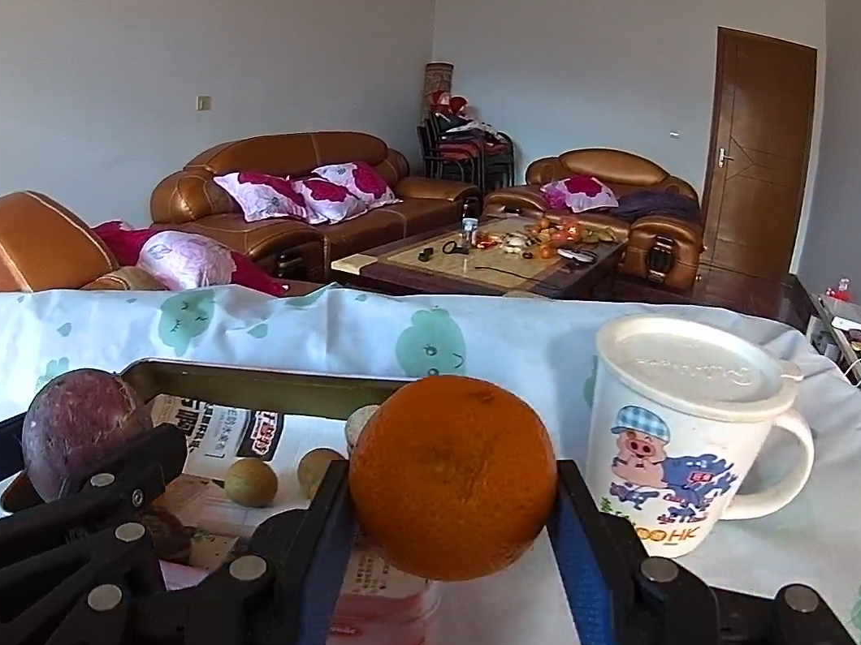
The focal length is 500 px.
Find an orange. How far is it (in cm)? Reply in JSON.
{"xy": [453, 464], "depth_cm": 9.6}
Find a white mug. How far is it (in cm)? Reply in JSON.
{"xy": [688, 402], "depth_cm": 17.3}
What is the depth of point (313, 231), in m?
2.288
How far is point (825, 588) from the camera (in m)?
0.170
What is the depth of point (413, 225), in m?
2.988
